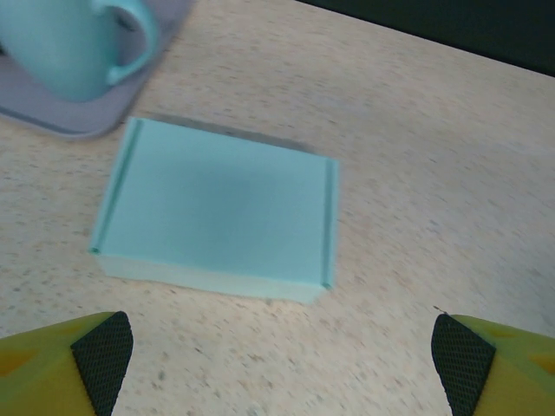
For the TCP to aim directly at the mug, the required in-plane correction is 5 in left and 3 in up.
The lateral shift required before the jaws line up with the tray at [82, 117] is 6 in left.
To grasp the closed pale-blue box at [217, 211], the jaws have to slide left.
